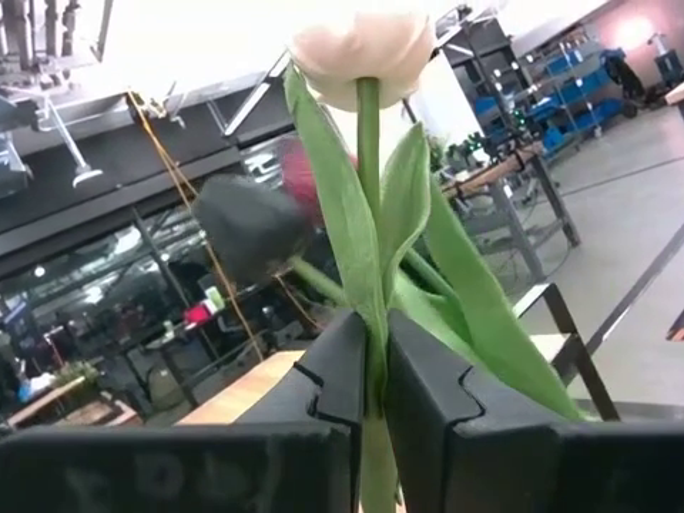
In terms of distance to the camera, between pixel (465, 143) and the white tulip at (359, 52) the larger belongs to pixel (465, 143).
The distance between the lens and pixel (596, 74) is 4.83 m.
Along the camera's viewing axis, pixel (171, 307) is 4.35 m out.
